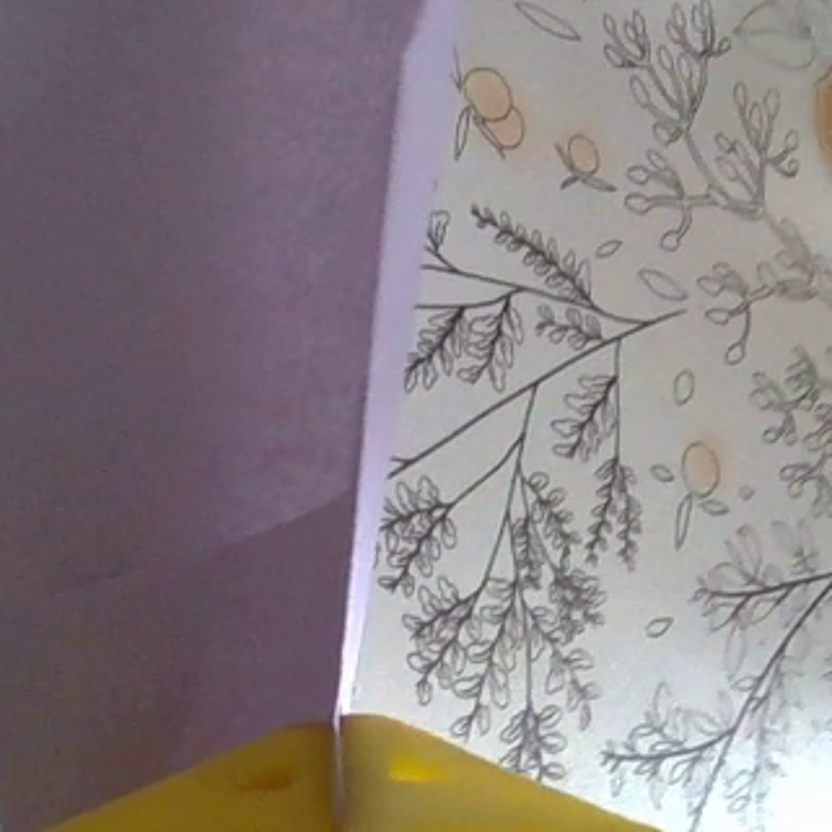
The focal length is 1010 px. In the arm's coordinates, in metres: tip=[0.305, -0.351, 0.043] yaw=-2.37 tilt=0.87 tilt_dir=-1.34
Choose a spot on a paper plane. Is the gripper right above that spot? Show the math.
Paper plane: at (136, 296)
Going straight down, the gripper lands at: (225, 754)
Error right in the picture ≈ -0.014 m
Error up in the picture ≈ 0.051 m
Picture right, in the arm's axes = (cos(yaw), sin(yaw)) = (cos(-2.37), sin(-2.37)) = (-0.717, -0.697)
Picture up, in the arm's axes = (-sin(yaw), cos(yaw)) = (0.697, -0.717)
Move = error right × picture right + error up × picture up = -0.014 × (-0.717, -0.697) + 0.051 × (0.697, -0.717) = (0.046, -0.027) m
New position = tip + move = (0.305, -0.351) + (0.046, -0.027) = (0.351, -0.378) m
Distance to move = √(0.046² + (-0.027)²) = 0.053 m
Lined up (within 0.02 m)? 0.053 ≥ 0.02, so no
